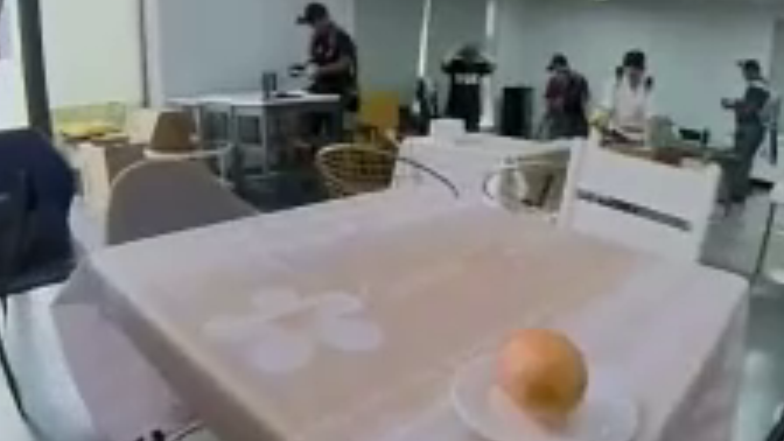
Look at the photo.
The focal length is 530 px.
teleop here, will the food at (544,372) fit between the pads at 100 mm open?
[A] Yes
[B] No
A
